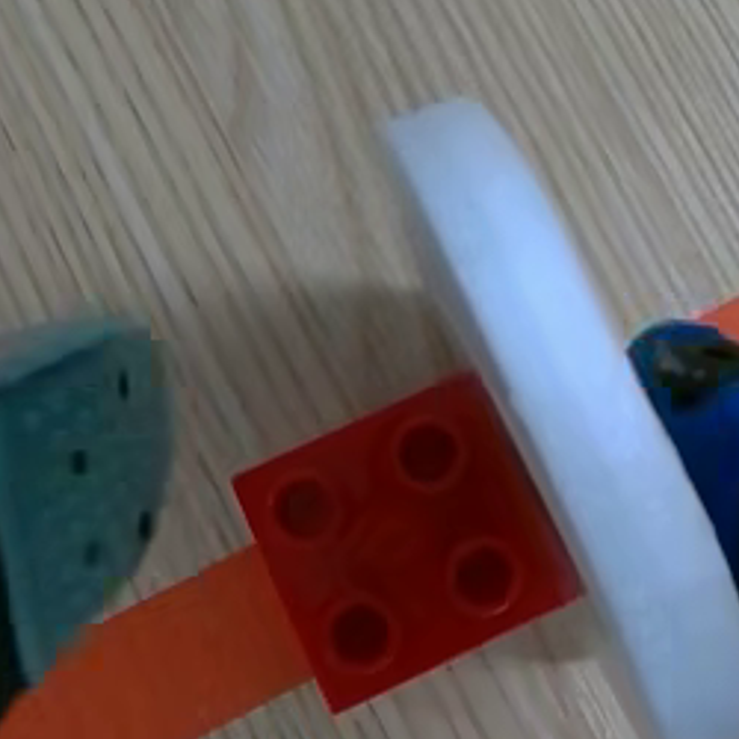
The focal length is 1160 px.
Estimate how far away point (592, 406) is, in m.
0.084
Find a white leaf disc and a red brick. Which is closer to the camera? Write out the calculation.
White leaf disc: pixel (557, 400), depth ≈ 8.4 cm
Red brick: pixel (394, 560), depth ≈ 14.3 cm
Depths: 8.4 < 14.3
Answer: white leaf disc
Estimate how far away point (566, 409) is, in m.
0.084
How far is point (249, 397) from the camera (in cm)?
16.6
